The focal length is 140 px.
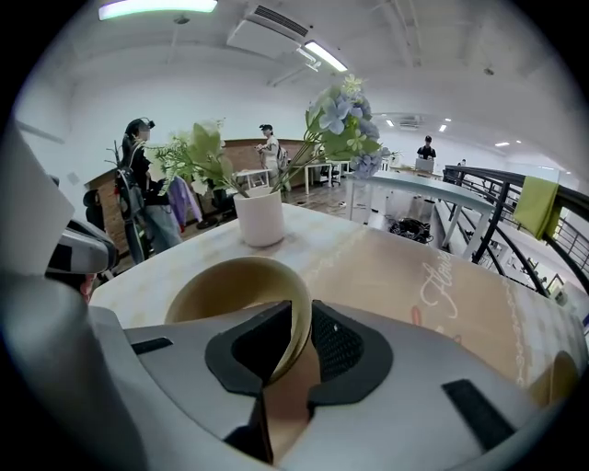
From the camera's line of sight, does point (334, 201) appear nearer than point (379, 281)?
No

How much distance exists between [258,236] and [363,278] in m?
0.173

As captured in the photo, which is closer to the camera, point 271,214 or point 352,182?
point 271,214

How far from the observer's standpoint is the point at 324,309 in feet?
0.288

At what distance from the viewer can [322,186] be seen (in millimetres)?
4274

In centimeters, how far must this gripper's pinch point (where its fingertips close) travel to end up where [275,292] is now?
3.6

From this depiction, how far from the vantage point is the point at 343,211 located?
7.775 ft

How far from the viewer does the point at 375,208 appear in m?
2.426

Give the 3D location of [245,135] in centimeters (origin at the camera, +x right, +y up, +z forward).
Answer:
(-111.6, 199.7, 233.4)

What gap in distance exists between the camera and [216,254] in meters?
0.227

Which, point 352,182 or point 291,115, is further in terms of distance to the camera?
point 291,115

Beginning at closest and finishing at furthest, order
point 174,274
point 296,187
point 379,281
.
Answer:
point 379,281 → point 174,274 → point 296,187

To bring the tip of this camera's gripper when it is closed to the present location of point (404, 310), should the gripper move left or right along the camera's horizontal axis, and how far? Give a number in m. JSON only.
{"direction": "right", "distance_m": 0.120}

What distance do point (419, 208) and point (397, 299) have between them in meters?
3.279

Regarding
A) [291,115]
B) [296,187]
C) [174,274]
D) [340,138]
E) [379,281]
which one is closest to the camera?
[340,138]

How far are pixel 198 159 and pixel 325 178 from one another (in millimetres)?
4659

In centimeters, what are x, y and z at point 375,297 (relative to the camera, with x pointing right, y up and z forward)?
(8.5, -7.2, 14.1)

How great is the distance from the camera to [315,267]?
0.632 ft

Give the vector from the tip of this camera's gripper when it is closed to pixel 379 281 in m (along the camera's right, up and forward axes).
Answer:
(0.108, -0.006, 0.054)

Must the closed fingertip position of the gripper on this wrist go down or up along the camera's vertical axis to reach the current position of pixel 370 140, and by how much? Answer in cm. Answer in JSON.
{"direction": "up", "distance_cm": 15.7}

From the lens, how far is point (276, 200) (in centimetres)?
21.9

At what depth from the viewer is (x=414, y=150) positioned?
10.744ft

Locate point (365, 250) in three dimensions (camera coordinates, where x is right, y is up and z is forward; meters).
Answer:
(0.107, -0.026, 0.216)

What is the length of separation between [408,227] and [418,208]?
4.946 ft

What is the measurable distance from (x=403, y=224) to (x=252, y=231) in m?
1.877

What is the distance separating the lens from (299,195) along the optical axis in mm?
3448

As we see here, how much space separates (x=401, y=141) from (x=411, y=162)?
0.777 metres
